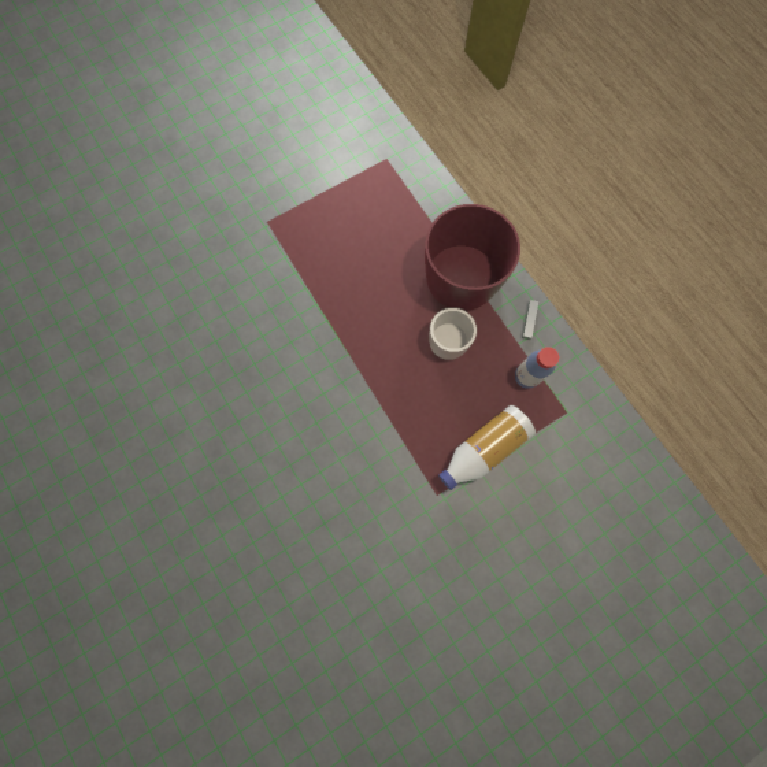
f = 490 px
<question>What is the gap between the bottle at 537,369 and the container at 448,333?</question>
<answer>0.087 metres</answer>
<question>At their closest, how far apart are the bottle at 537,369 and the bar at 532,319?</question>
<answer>0.044 metres</answer>
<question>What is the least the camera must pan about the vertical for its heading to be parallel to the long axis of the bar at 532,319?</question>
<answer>14 degrees</answer>
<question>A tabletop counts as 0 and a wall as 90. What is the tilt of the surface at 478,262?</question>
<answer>1 degree</answer>
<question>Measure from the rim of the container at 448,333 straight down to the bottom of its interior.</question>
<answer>0.051 metres</answer>
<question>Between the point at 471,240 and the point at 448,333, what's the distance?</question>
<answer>0.176 metres</answer>
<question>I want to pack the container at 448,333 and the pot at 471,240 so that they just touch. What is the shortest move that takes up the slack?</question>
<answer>0.015 metres</answer>
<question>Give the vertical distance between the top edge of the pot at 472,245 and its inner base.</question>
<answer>0.107 metres</answer>
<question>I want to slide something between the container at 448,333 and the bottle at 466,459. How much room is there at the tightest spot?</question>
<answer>0.113 metres</answer>
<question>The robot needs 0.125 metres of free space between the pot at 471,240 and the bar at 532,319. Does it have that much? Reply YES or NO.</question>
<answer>NO</answer>
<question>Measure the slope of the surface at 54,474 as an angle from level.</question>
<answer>0 degrees</answer>
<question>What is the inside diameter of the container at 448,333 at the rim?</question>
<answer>0.065 metres</answer>
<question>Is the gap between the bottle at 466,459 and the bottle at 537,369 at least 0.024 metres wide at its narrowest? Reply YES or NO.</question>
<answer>YES</answer>
